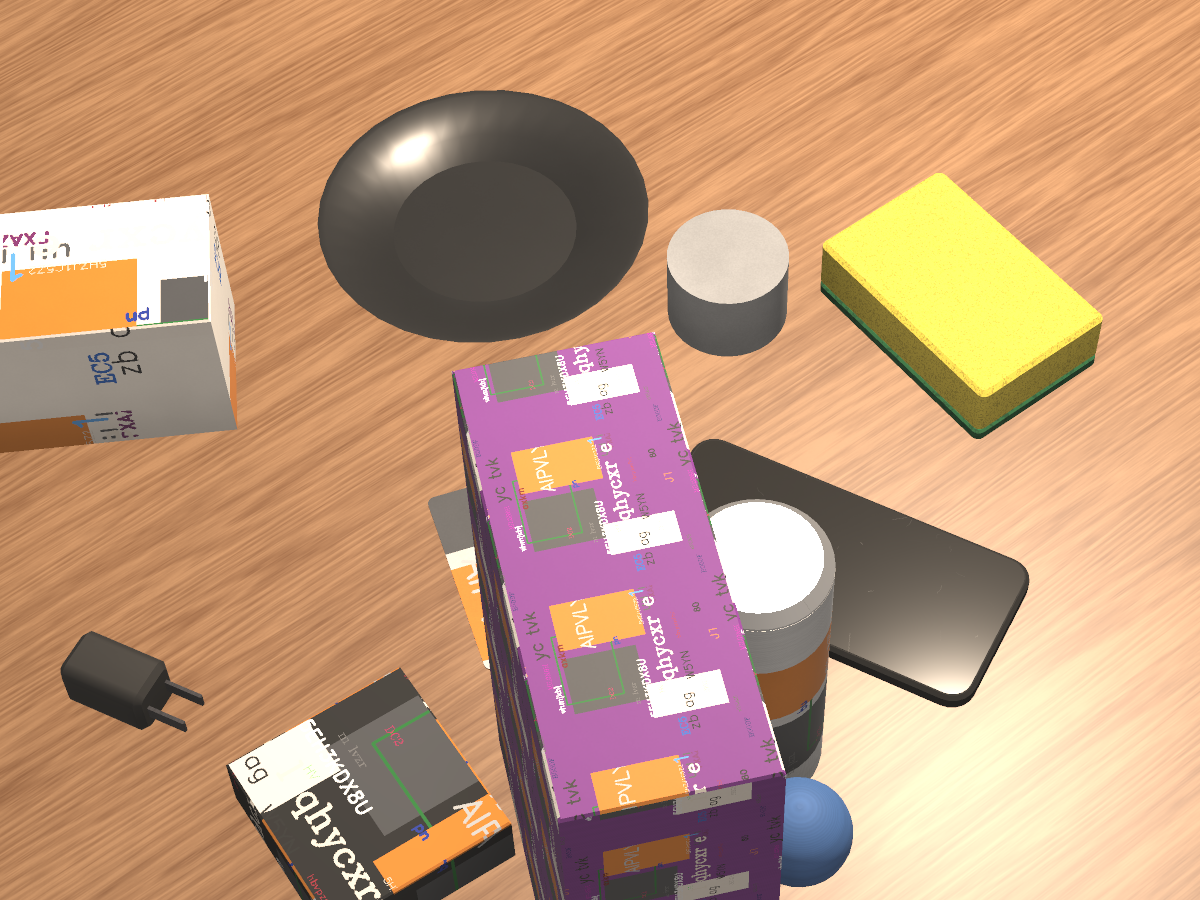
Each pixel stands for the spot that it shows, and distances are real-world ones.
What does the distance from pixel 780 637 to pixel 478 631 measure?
0.184 m

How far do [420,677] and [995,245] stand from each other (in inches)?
11.90

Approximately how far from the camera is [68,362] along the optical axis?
41.12 inches

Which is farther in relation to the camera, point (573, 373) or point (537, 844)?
point (537, 844)

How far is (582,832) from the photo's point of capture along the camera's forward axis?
72.6cm

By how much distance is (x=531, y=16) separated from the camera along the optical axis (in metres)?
1.226

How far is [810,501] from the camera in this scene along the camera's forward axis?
1053mm

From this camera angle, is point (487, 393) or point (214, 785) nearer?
point (487, 393)

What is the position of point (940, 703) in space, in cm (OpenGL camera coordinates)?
(13.0, -9.7, -100.3)

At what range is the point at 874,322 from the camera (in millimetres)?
1097

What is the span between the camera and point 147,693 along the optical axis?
99.5 cm

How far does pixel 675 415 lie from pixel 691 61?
443mm

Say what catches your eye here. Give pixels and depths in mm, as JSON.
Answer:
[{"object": "ball", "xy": [813, 833], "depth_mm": 935}, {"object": "sponge", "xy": [959, 304], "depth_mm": 1078}]

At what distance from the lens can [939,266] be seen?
3.577ft

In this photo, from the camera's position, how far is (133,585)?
3.444 ft

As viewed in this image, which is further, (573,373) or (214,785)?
(214,785)

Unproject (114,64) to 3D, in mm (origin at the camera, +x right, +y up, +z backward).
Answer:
(-226, 179, -1217)

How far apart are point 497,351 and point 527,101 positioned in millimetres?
130
